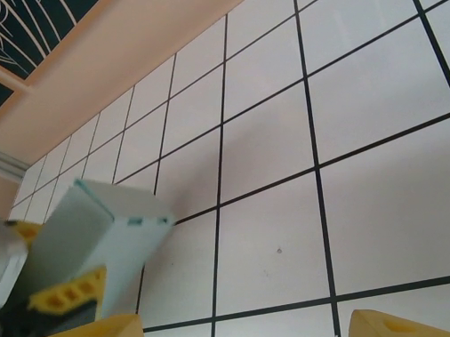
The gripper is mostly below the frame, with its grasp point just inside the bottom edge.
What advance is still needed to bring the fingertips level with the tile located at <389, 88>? 7.8in
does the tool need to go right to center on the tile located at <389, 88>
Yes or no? yes
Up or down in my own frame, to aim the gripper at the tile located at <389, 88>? up
